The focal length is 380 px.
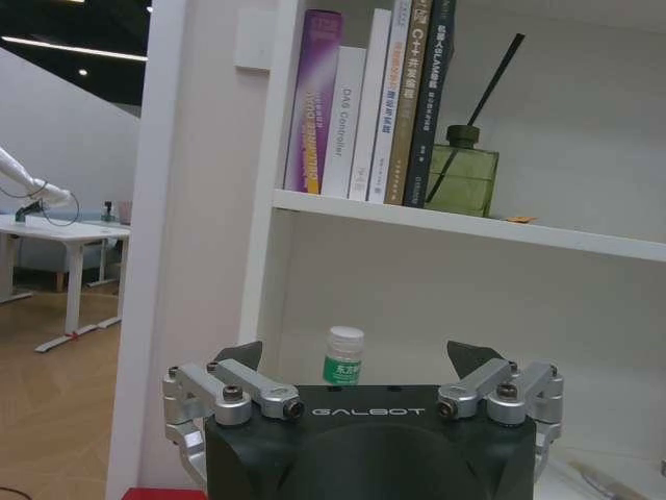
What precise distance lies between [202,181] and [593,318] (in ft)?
2.083

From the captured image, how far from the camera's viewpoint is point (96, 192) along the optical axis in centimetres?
385.9

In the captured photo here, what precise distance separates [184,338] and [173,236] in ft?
0.528

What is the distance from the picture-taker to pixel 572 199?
55.9 centimetres

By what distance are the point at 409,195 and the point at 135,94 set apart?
523.6 centimetres

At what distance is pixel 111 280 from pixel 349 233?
13.303 ft

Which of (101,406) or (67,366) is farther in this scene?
(67,366)

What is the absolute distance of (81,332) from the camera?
98.70 inches

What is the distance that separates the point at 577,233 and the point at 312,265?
1.109ft

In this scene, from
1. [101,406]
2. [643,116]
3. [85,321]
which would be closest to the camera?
[643,116]

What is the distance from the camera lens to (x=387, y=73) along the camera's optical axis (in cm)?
39.0

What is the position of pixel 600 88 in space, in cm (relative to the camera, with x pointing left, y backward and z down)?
(-40.7, -54.7, -23.2)

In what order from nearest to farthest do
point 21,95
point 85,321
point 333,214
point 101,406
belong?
1. point 333,214
2. point 101,406
3. point 85,321
4. point 21,95

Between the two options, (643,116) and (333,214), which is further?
(643,116)

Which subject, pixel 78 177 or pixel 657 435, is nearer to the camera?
pixel 657 435

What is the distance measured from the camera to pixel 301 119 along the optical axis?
15.77 inches

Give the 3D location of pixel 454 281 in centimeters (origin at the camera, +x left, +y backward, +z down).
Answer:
(-19.8, -57.0, 5.4)

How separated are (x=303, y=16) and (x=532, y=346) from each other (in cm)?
55.3

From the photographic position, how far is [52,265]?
11.004 ft

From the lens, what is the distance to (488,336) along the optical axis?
575 mm

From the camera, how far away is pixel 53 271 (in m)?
3.368

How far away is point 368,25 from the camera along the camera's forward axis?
0.528 metres

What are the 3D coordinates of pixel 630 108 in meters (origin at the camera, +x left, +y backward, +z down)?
(-0.451, -0.548, -0.202)
